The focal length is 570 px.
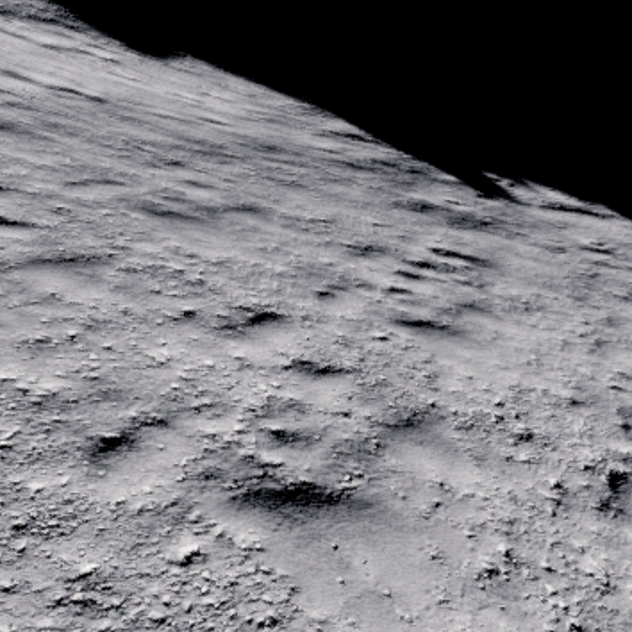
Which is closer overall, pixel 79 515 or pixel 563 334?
pixel 79 515

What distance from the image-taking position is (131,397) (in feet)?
15.2

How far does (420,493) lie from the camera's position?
4.55m

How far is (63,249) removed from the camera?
6710 millimetres

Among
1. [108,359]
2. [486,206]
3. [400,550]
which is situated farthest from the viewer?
[486,206]

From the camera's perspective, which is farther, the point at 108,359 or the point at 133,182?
the point at 133,182

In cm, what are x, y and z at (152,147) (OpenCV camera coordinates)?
(-324, -329, 1187)

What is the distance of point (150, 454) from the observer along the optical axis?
162 inches

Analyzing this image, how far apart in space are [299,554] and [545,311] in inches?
301

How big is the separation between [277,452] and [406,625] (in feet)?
5.46

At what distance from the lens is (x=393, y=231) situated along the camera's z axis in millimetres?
11504

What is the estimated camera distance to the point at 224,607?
124 inches

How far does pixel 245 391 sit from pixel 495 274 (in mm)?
7221

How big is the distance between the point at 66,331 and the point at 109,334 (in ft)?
1.19

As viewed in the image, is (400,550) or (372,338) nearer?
(400,550)

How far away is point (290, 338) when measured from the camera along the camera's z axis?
634cm

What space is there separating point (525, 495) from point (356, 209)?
811 cm

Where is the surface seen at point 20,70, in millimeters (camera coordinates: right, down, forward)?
(-6974, -5707, 14367)

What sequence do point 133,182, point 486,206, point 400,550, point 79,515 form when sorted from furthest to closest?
point 486,206
point 133,182
point 400,550
point 79,515

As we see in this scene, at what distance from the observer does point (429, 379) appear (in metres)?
6.42

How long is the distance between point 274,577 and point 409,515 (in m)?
1.32

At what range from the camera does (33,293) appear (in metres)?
5.65

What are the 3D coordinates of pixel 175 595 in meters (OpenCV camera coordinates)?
(-0.80, 1.60, 3.13)
